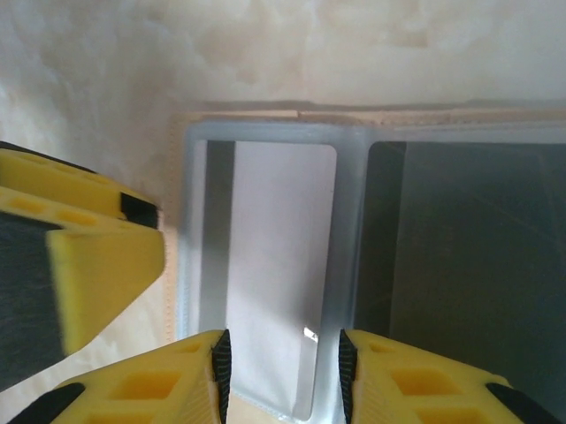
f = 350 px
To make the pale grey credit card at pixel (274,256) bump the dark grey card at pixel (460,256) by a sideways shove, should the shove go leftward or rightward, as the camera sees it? Rightward.
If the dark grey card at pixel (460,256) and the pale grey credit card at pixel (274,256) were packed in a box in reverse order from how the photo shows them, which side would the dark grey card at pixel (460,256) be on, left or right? Left.
